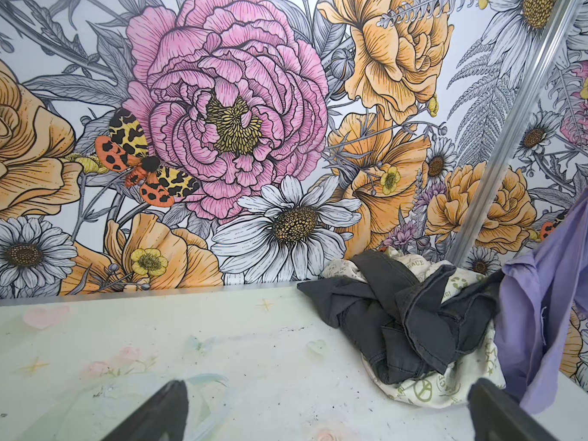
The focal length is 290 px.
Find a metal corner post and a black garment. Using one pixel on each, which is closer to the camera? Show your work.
Metal corner post: pixel (539, 64), depth ≈ 73.7 cm
Black garment: pixel (410, 332), depth ≈ 43.0 cm
Compare the depths: 43.0 < 73.7
Answer: black garment
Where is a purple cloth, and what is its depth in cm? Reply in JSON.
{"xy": [562, 273], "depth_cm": 41.7}
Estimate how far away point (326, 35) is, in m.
0.516
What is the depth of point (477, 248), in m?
0.895
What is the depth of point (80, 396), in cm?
35.5
